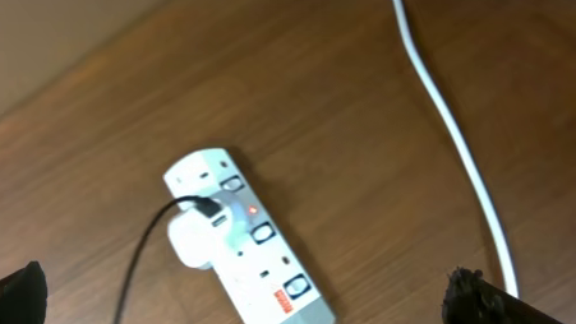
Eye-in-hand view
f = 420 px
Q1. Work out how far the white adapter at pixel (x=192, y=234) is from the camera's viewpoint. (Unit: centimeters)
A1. 34.5 centimeters

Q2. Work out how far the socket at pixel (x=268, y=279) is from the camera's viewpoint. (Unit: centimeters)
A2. 35.6 centimeters

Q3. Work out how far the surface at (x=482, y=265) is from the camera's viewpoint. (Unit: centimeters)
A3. 36.5 centimeters

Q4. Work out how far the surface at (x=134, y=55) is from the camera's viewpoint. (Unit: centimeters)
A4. 48.5 centimeters

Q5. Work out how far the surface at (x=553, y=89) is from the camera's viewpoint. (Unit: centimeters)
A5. 40.5 centimeters

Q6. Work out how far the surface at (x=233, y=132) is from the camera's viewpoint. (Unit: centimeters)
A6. 43.4 centimeters

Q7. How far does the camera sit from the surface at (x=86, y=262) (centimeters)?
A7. 40.9 centimeters

